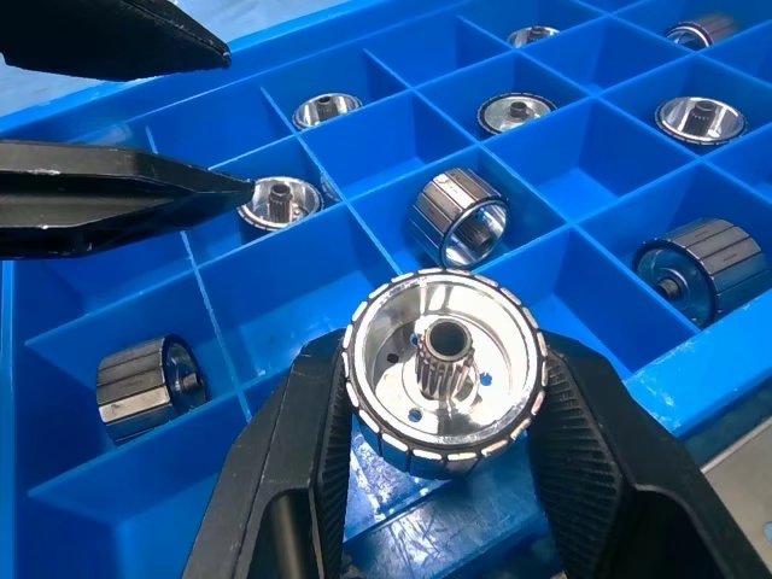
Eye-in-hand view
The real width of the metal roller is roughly 4 centimetres.
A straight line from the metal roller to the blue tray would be 5 centimetres long.
